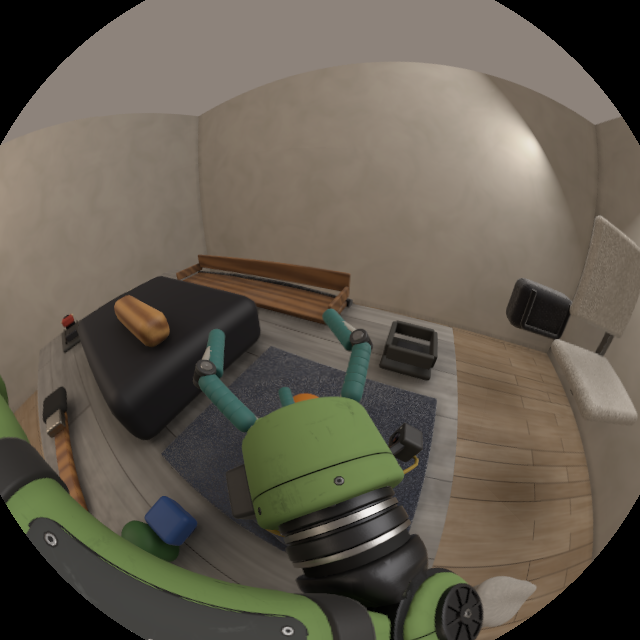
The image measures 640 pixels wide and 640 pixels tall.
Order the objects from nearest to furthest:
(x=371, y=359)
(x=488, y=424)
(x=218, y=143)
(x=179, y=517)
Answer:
1. (x=179, y=517)
2. (x=371, y=359)
3. (x=488, y=424)
4. (x=218, y=143)

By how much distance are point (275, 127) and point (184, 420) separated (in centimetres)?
252.5

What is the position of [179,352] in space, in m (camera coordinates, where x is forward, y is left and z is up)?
(0.292, 0.219, -0.051)

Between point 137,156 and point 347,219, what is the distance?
2.575 meters

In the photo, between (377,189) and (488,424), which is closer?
(488,424)

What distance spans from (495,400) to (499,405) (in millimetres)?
51

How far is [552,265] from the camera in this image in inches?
44.18

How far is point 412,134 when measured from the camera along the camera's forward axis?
4.015 feet

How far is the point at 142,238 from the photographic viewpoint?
189.1 centimetres

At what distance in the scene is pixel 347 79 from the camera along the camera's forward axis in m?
1.101

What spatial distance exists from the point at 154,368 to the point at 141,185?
2.805 meters

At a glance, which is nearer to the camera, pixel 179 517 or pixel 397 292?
pixel 179 517

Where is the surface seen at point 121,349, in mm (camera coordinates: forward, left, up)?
(270, 346, -51)

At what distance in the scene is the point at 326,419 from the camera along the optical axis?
0.096 meters

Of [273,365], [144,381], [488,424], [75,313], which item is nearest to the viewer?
[144,381]

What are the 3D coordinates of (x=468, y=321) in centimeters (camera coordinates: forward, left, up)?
(179.5, -143.9, -1.5)

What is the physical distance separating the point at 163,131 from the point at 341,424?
3.364 meters

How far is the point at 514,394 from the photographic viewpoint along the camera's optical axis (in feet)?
3.678

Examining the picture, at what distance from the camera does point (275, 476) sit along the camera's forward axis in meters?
0.076

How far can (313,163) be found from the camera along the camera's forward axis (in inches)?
67.07

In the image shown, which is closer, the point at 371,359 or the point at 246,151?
the point at 371,359

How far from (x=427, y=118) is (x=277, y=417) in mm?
2139

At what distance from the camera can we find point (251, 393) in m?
0.357
